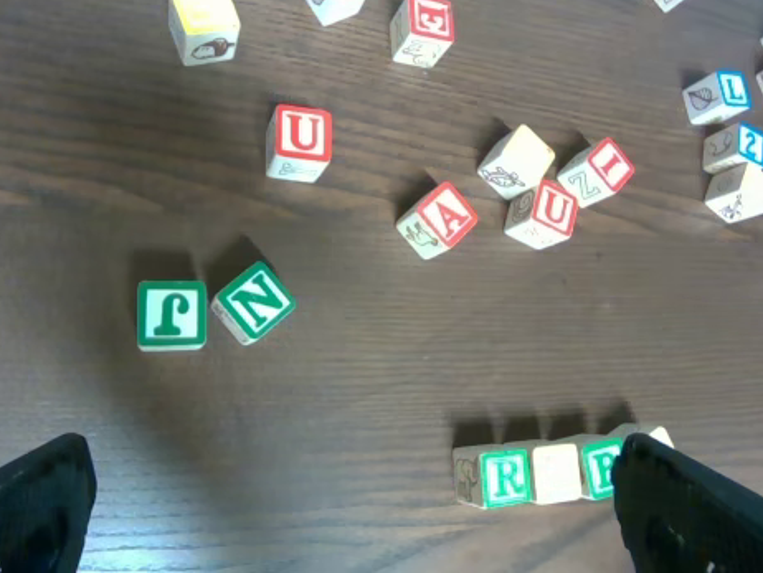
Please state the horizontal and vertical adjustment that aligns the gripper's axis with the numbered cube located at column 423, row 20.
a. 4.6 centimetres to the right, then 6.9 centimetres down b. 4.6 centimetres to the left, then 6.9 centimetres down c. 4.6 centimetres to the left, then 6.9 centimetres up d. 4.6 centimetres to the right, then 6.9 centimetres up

d

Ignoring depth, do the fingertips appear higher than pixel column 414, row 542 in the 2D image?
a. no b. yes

b

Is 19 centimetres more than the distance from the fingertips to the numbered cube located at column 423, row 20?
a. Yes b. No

b

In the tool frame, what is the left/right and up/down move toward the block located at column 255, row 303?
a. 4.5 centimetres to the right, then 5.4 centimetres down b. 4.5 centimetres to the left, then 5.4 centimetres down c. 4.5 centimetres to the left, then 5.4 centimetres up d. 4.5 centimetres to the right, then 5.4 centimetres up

b

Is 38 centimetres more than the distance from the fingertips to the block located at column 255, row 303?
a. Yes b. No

a

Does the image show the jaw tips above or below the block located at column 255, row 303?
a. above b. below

b

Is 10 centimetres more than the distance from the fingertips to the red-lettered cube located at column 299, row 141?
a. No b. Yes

a

